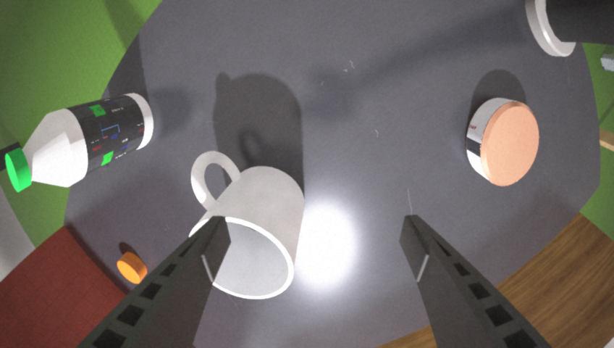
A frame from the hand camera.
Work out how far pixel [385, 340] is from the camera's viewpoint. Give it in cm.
33.9
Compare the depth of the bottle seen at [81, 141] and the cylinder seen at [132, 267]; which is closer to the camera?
bottle
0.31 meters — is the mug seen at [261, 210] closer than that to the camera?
Yes.
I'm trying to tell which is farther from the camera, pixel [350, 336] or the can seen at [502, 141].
pixel [350, 336]
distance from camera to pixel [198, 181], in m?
0.152
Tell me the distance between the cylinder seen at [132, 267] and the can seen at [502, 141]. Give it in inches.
19.9
